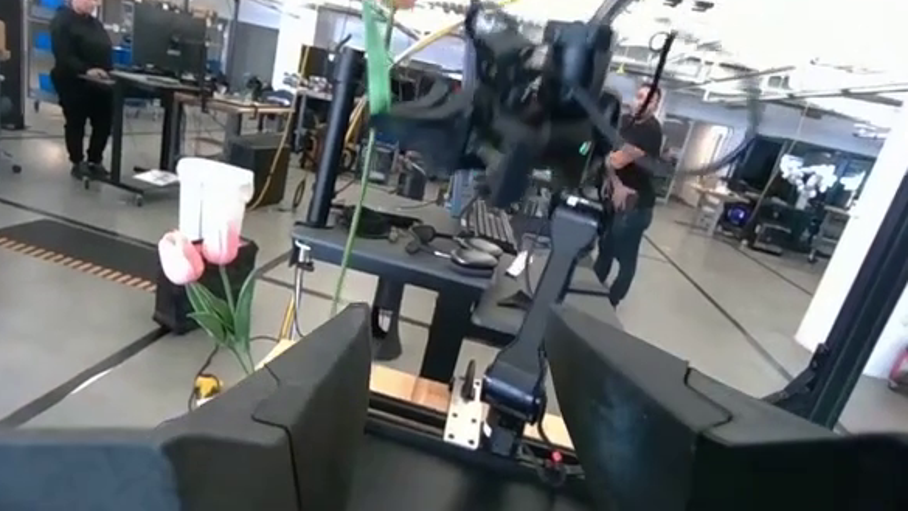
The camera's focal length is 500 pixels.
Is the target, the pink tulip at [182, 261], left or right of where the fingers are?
Left

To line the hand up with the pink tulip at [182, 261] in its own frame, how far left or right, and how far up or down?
21.8 centimetres to the left / 11.8 centimetres down

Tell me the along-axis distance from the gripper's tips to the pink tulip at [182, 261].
Around 31.3 centimetres

